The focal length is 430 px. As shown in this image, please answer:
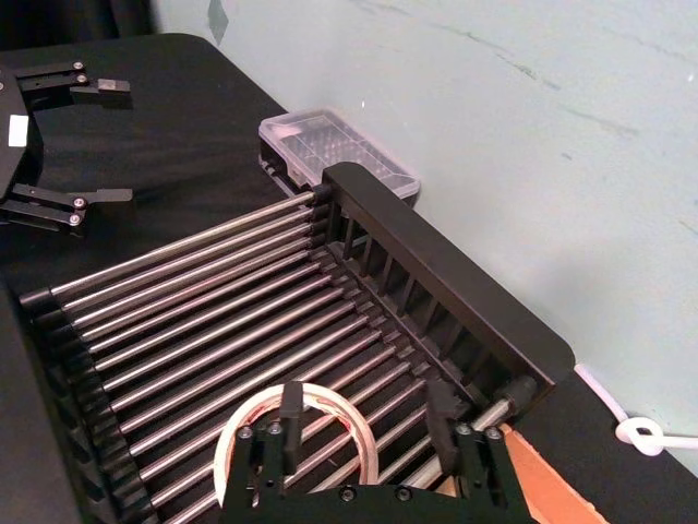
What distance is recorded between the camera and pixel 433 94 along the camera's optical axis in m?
0.345

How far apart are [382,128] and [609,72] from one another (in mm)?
214

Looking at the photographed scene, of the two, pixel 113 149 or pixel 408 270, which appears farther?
pixel 113 149

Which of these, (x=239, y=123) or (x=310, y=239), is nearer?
(x=310, y=239)

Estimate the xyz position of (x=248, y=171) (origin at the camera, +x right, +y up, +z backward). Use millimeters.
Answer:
(-111, 104, -462)

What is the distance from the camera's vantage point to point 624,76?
0.751 ft

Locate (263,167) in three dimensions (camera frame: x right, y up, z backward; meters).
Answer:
(-0.095, 0.109, -0.463)

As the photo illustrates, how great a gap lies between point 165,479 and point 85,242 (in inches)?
8.84

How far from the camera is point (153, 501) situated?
23.0 cm

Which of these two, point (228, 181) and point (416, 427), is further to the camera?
point (228, 181)

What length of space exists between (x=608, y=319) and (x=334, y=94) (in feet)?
1.112

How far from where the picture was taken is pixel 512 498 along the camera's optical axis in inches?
5.41

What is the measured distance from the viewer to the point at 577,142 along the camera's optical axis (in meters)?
0.263

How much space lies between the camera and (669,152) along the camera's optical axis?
0.738 feet

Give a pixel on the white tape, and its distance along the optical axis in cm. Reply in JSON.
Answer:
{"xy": [315, 391], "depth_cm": 27.5}

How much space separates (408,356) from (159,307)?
181 millimetres

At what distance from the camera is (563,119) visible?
0.265m

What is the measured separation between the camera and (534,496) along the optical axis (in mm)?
260
